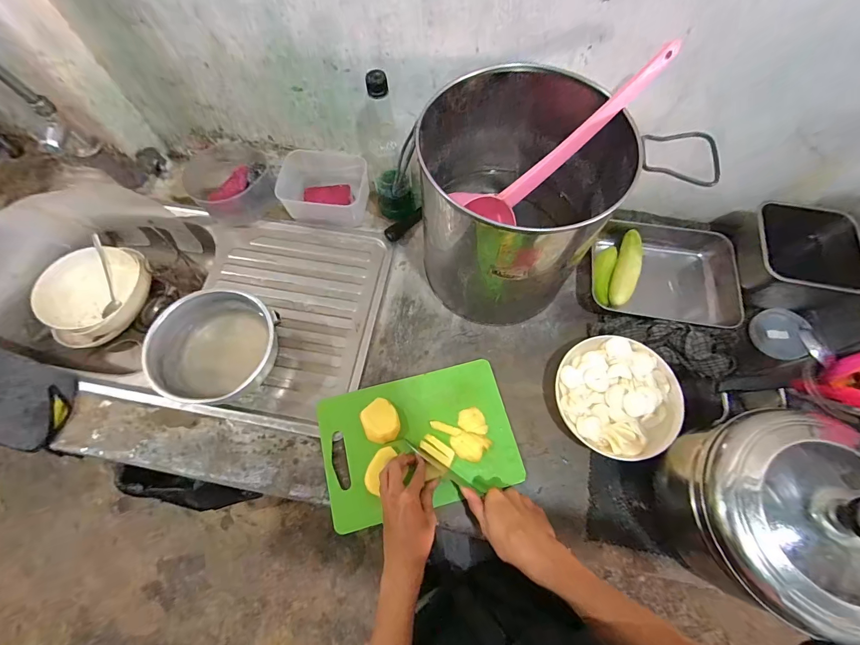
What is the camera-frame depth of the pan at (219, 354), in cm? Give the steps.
Edge pixels: (141, 348), (278, 348)
Real size parallel to the image plane ≈ 22.7 cm
Size in the image = 278 - 141 = 137 px
Focal length ≈ 360 px
Depth = focal length · real size / size in the image = 360 · 22.7 / 137 = 59.6 cm
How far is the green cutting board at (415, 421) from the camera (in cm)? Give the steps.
Edge pixels: (325, 474), (509, 419)
Real size parallel to the image plane ≈ 30.5 cm
Size in the image = √((509 - 325)² + (474 - 419)²) = 192 px
Depth = focal length · real size / size in the image = 360 · 30.5 / 192 = 57.2 cm
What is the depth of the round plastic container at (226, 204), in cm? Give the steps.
Edge pixels: (181, 182), (275, 182)
Real size parallel to the image plane ≈ 18.6 cm
Size in the image = 275 - 181 = 94 px
Depth = focal length · real size / size in the image = 360 · 18.6 / 94 = 71.2 cm
